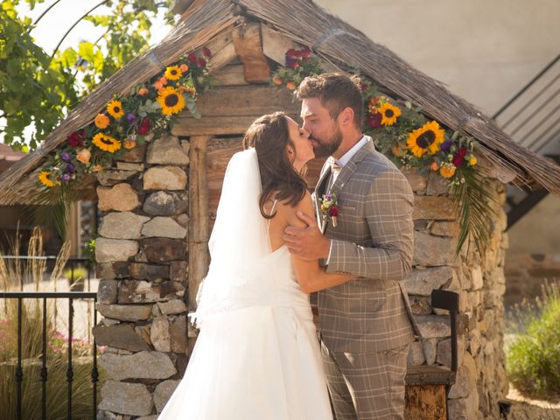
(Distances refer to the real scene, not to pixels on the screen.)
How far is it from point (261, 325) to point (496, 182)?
11.2 ft

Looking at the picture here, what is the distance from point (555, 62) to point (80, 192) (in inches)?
298

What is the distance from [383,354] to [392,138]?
2058mm

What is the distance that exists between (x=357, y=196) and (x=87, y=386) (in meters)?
3.62

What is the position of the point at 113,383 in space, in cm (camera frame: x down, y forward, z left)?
(123, 526, 118)

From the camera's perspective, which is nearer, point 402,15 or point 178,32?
point 178,32

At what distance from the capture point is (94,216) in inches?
622

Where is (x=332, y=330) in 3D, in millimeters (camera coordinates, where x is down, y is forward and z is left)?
(540, 3344, -234)

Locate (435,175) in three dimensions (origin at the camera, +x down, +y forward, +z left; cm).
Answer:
(-24, 507, -106)

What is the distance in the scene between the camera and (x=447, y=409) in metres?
4.66

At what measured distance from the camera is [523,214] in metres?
10.9

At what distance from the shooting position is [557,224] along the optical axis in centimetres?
1155

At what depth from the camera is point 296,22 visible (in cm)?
479

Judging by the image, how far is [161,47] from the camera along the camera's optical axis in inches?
195

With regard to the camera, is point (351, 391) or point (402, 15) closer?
point (351, 391)

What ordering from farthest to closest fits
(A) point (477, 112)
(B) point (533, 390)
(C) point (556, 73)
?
1. (C) point (556, 73)
2. (B) point (533, 390)
3. (A) point (477, 112)

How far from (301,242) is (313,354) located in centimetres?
54

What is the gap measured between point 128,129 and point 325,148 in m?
2.04

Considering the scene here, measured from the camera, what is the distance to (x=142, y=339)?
5246 millimetres

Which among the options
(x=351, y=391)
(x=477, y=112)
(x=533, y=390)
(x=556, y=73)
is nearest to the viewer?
(x=351, y=391)

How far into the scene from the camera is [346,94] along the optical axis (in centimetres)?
343

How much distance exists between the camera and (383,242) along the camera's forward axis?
3.19 meters

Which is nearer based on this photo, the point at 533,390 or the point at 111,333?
the point at 111,333
